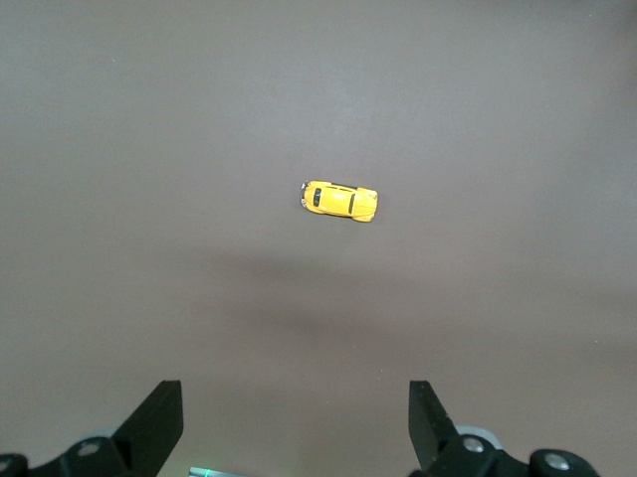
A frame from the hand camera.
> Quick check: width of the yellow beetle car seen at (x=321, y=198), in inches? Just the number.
1.7
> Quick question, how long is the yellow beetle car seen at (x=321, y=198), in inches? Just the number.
4.4
